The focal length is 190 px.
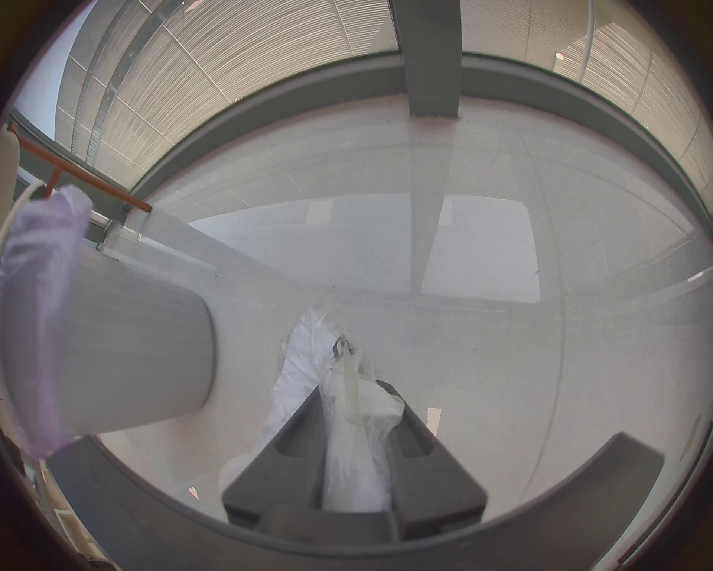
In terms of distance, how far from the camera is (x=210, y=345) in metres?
0.191

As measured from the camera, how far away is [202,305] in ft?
0.725
